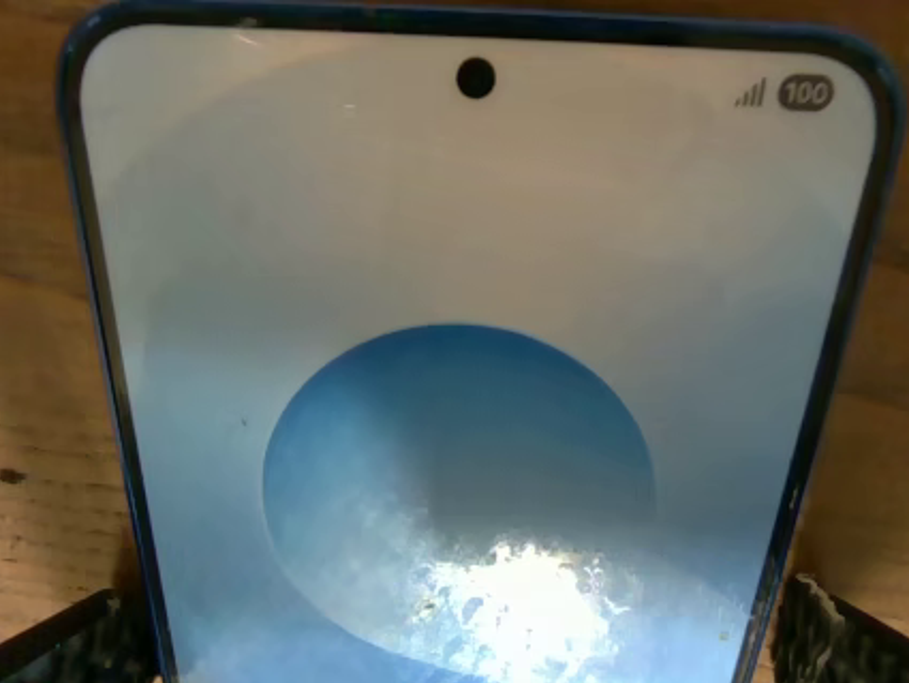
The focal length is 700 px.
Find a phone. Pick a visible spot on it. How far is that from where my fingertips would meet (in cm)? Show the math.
Where the fingertips would meet: pixel (460, 633), depth ≈ 9.5 cm
Phone: pixel (478, 234), depth ≈ 6.5 cm
Forward = object depth - fingertip depth = 6.5 - 9.5 = -3.0 cm
Right of the fingertips ≈ 0.2 cm
Down from the fingertips ≈ -4.8 cm
Straight-line distance = √(forward² + right² + down²) = √((-3.0)² + 0.2² + (-4.8)²) = 5.7 cm
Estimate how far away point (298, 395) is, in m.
0.072
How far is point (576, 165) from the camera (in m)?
0.063
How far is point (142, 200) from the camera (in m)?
0.065
